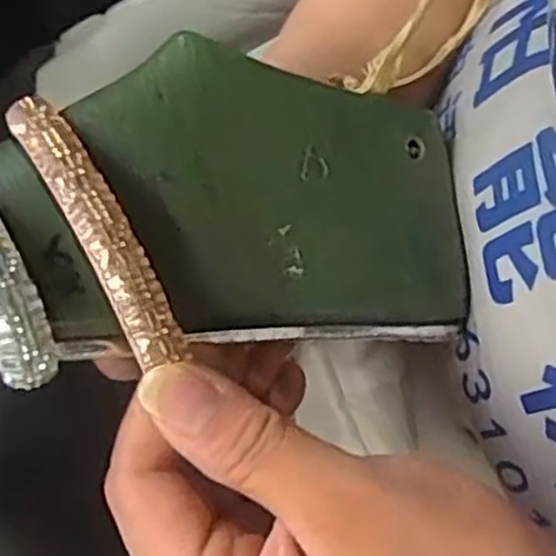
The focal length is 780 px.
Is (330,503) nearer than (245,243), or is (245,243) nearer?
(330,503)

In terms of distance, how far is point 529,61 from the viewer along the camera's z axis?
24.8 centimetres

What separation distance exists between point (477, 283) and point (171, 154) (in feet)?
0.349

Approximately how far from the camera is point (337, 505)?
0.575 feet

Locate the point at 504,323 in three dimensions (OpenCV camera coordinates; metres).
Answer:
(0.071, 0.014, 0.243)

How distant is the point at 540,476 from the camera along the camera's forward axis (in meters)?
0.242

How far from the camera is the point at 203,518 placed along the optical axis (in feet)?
0.617

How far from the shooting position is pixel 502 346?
24.6 cm

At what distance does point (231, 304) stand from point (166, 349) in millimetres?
29

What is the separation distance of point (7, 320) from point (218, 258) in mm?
62

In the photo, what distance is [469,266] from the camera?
258 mm

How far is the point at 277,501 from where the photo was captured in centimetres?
18.3

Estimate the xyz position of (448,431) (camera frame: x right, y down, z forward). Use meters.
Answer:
(0.070, 0.063, 0.317)

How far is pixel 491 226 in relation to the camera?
0.248 meters

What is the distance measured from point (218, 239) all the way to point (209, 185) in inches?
0.63

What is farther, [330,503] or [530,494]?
[530,494]

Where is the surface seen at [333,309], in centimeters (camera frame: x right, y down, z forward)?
(1.7, 1.0, 23.5)

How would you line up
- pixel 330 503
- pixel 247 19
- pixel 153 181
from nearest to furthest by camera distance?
pixel 330 503
pixel 153 181
pixel 247 19

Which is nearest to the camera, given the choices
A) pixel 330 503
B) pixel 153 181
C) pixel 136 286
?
pixel 330 503

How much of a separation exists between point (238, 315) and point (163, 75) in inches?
2.90

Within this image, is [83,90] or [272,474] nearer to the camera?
[272,474]

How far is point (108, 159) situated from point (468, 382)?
140mm

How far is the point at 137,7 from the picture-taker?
472mm
